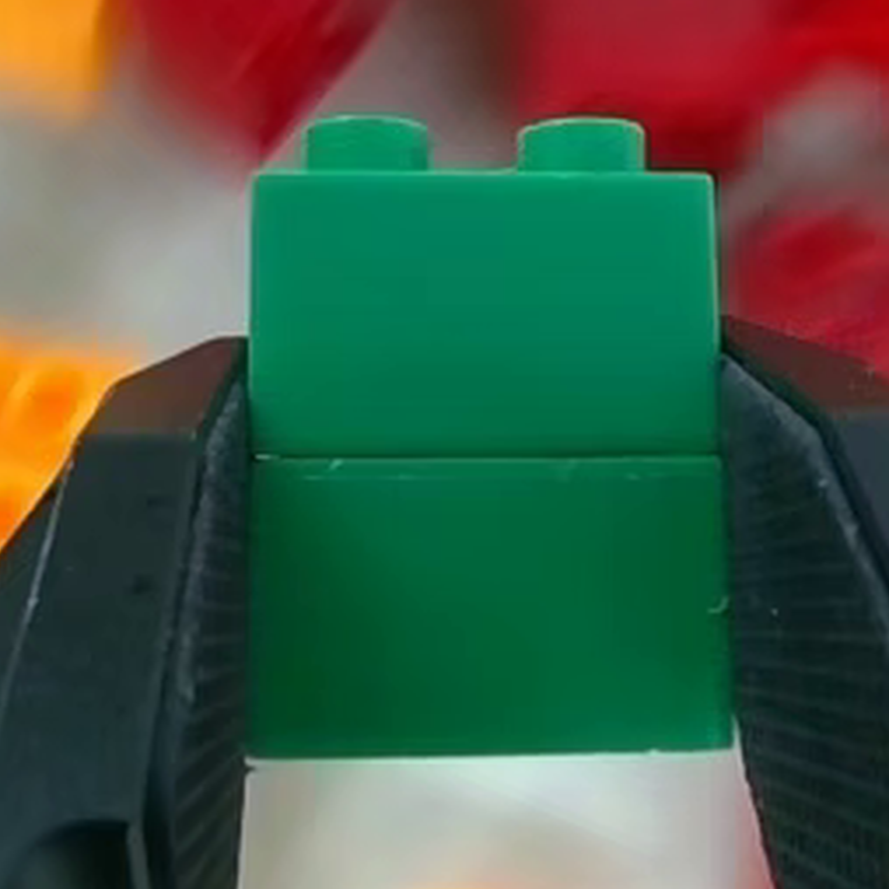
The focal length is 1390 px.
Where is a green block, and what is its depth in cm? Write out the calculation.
Pixel: (439, 313)
Edges: (253, 288), (715, 288)
Span in pixels = 715 - 253 = 462 px
Actual span ≈ 3.1 cm
Distance from the camera = focal length * actual span / span in pixels = 1390 * 3.1 / 462 = 9.3 cm
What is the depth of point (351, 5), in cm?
17.1
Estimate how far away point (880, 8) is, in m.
0.174
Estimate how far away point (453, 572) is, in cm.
8.9
